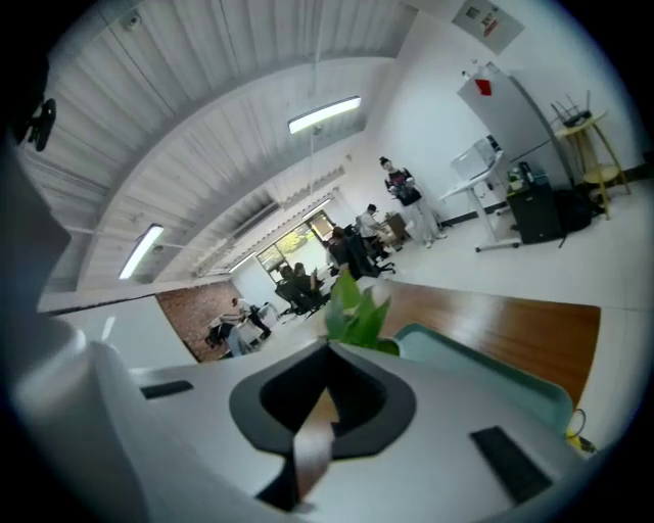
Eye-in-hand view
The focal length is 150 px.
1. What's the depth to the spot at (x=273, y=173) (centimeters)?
274.2 centimeters
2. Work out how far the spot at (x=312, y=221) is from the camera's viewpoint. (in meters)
5.154 meters
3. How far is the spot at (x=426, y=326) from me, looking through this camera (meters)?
0.286 meters
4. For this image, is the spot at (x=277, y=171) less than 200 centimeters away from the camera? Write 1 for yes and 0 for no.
0
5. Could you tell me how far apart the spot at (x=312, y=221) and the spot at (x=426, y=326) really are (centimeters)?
515.1 centimeters
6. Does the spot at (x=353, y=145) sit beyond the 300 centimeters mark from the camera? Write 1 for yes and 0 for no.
1
